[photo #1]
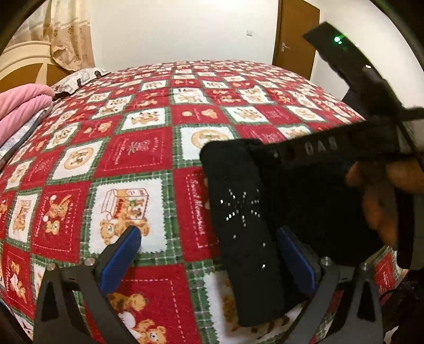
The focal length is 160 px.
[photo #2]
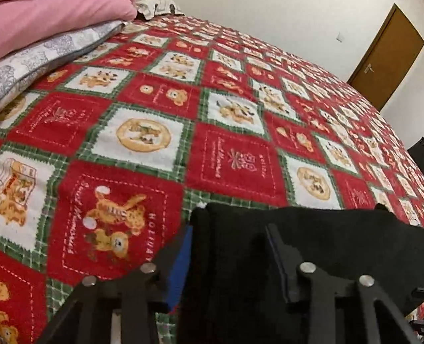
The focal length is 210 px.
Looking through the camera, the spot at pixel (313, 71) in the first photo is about 77.9 in away.
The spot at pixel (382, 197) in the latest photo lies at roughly 10.7 in from the camera.
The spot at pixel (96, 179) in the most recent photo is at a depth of 5.3 in.
